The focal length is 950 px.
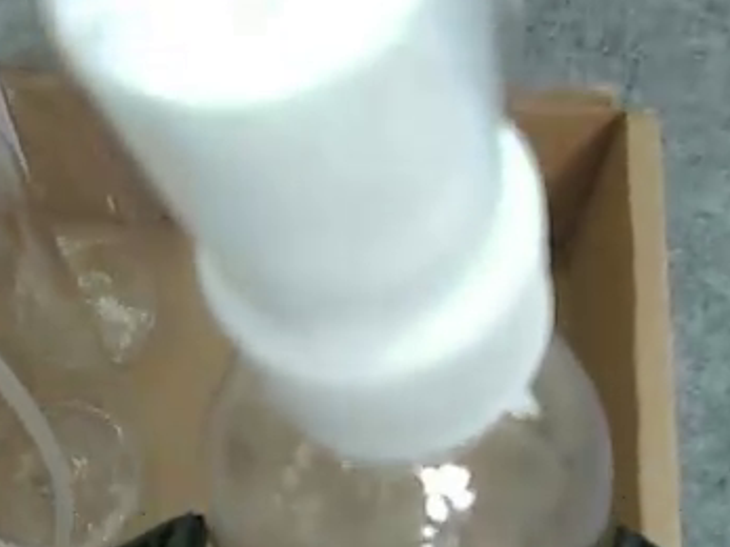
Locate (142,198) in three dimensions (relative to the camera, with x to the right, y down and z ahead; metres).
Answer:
(-0.049, -0.017, 0.210)

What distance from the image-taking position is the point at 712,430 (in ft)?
0.612

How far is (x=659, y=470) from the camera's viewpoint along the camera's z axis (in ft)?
0.448

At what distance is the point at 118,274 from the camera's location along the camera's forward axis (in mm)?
208

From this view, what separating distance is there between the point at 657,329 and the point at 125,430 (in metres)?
0.103

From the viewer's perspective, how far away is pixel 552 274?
20.8 centimetres

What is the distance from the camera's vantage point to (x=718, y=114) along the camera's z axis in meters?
0.238

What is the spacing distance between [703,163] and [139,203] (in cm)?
12.9

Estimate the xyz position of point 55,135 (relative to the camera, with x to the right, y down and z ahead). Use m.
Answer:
(-0.063, -0.028, 0.194)

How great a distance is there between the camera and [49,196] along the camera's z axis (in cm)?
21.0

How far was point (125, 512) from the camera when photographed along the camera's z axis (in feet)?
0.577

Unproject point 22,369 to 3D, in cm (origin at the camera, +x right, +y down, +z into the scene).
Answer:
(-5.2, 1.4, 14.0)

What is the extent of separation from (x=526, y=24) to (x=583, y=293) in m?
0.098

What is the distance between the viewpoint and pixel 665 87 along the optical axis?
9.62 inches

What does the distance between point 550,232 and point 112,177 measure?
3.73 inches

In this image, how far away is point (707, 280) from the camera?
0.683 ft
